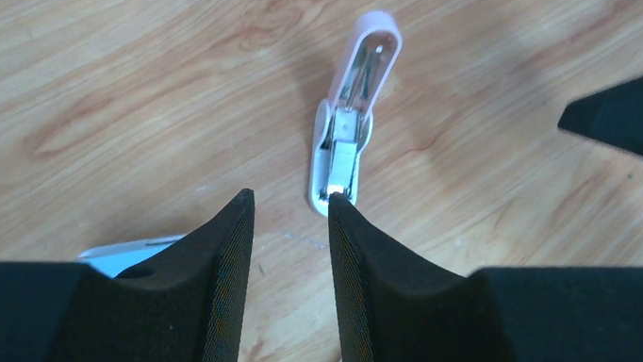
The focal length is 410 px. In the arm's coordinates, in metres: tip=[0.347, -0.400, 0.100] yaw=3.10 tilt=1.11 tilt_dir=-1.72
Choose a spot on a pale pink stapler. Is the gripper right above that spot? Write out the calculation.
Pale pink stapler: pixel (344, 116)
Where the gripper would land: (261, 213)
Error right in the picture ≈ 0.041 m
Error up in the picture ≈ 0.053 m
Picture right, in the arm's axes = (cos(yaw), sin(yaw)) = (cos(3.10), sin(3.10)) = (-0.999, 0.042)
Picture up, in the arm's axes = (-sin(yaw), cos(yaw)) = (-0.042, -0.999)
Move = error right × picture right + error up × picture up = 0.041 × (-0.999, 0.042) + 0.053 × (-0.042, -0.999) = (-0.043, -0.051) m
Target = tip + move = (0.347, -0.400) + (-0.043, -0.051) = (0.304, -0.451) m
Length of the move = √((-0.043)² + (-0.051)²) = 0.067 m
Lined up (within 0.02 m)? 0.067 ≥ 0.02, so no
